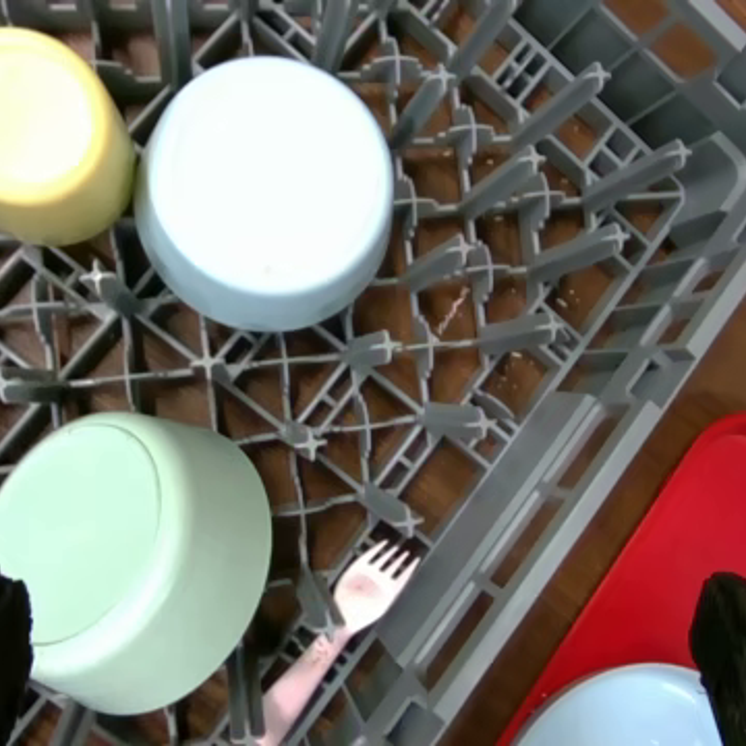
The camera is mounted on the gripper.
**Question:** Based on the wrist camera, what up or down move of the end effector aligns it with the grey rack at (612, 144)?
A. down by 0.021 m B. up by 0.021 m
**Answer:** B. up by 0.021 m

**Question:** Which direction, left or right, aligns the end effector with the yellow cup?
A. left B. right
**Answer:** A. left

**Question:** what depth is the grey rack at
A. 0.389 m B. 0.546 m
**Answer:** A. 0.389 m

